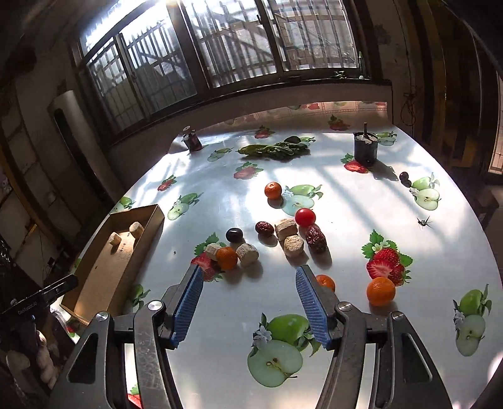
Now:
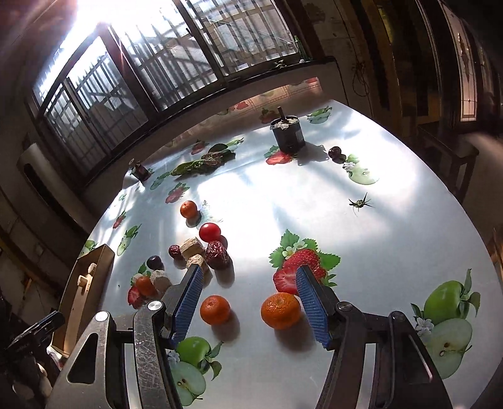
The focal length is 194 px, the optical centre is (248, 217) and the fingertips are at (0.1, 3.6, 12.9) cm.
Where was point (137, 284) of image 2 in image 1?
[219, 254]
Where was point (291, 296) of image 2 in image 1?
[390, 282]
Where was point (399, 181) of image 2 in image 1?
[451, 214]
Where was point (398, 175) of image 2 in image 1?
[451, 208]
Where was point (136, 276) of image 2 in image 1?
[215, 246]
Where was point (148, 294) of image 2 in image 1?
[227, 267]
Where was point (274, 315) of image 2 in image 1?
[381, 294]
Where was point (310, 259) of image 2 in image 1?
[392, 256]
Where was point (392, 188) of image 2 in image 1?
[446, 218]
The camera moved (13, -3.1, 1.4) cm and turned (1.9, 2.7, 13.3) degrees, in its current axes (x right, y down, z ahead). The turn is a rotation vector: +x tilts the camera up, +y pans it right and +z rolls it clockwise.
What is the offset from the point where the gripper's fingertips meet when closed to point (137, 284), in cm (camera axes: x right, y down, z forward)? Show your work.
Same point in image 1: (219, 254)
Lens distortion: too large to triangulate
Depth by eye: about 24.8 cm
Right of the camera: about -16.9 cm
Down from the camera: about 10.3 cm
From the fingertips = (right, down, depth) - fingertips = (-16.9, 10.3, 24.8) - (0.1, 3.6, 12.9) = (-17.0, 6.7, 11.9) cm
Would closing now pinch that exact spot? no
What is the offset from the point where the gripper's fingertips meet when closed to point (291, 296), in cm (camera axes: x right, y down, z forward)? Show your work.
Same point in image 1: (390, 282)
Lens distortion: too large to triangulate
Depth by eye: about 15.9 cm
Right of the camera: about 3.8 cm
Down from the camera: about 7.1 cm
From the fingertips = (right, down, depth) - fingertips = (3.8, 7.1, 15.9) - (0.1, 3.6, 12.9) = (3.7, 3.5, 3.0) cm
Would closing now pinch that exact spot? no
